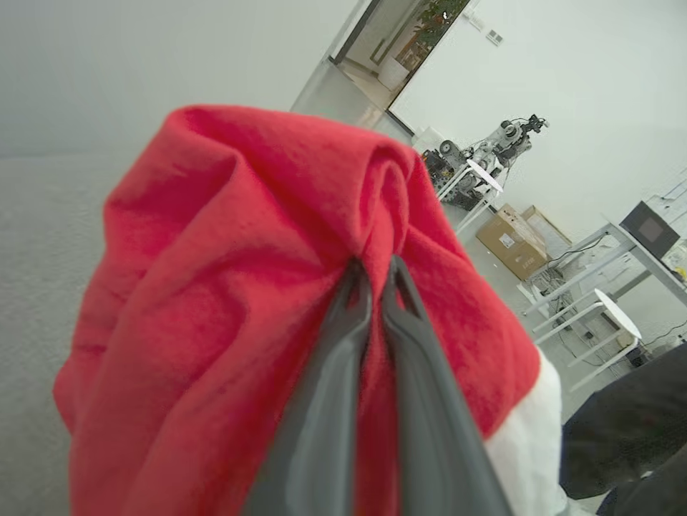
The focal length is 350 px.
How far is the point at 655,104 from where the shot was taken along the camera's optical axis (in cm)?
293.9

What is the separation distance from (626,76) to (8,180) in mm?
4252

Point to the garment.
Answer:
(230, 251)

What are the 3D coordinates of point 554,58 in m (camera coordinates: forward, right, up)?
(3.061, 1.985, 1.886)

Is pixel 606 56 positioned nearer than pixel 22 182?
No

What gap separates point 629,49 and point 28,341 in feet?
14.240

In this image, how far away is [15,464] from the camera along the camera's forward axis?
0.700 feet

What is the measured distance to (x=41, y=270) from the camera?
29.9cm

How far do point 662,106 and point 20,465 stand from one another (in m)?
4.444

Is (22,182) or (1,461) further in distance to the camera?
(22,182)

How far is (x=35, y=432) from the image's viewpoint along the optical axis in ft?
0.752

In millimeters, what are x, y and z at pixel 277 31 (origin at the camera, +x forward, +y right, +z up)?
(845, -164, 559)

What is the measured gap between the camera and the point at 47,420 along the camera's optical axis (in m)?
0.237

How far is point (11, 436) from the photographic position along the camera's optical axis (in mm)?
220

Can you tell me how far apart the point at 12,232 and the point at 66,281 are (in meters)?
0.066

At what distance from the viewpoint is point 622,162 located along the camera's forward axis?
3.187m

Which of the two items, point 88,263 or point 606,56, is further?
point 606,56

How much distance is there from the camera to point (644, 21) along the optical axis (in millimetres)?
2784
